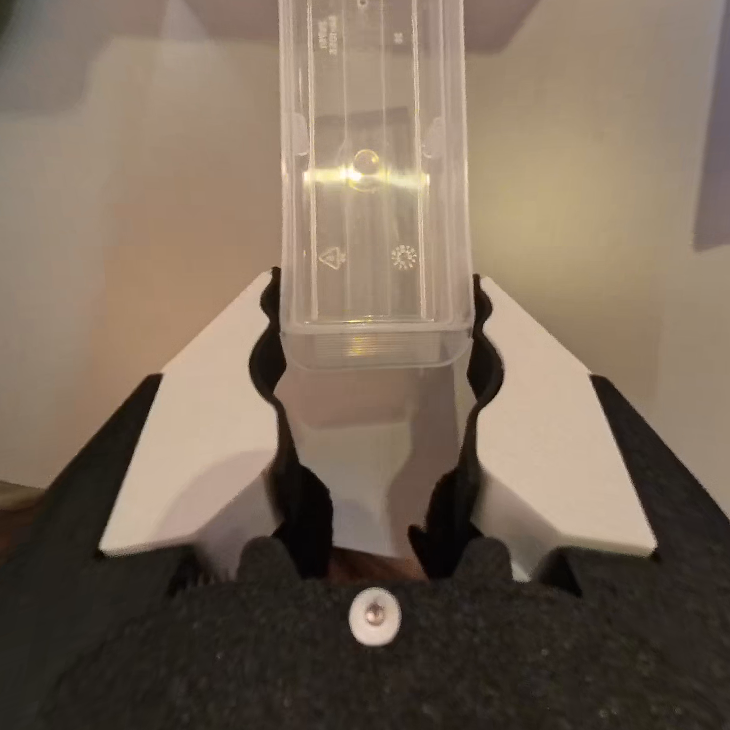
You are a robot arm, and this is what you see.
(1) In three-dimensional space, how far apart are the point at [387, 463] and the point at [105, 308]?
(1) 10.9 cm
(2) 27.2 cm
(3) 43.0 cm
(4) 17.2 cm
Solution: (4)
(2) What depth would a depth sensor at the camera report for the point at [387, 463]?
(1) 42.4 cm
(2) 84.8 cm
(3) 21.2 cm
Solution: (3)
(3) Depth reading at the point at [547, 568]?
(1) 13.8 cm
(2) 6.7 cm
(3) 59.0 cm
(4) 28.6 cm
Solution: (2)
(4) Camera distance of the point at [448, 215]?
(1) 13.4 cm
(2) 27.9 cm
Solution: (1)
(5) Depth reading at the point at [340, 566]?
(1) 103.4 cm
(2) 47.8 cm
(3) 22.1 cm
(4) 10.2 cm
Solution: (3)
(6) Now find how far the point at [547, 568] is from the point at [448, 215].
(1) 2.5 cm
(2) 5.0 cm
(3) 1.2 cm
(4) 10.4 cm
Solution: (4)
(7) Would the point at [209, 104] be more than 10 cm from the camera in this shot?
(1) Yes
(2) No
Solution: (1)
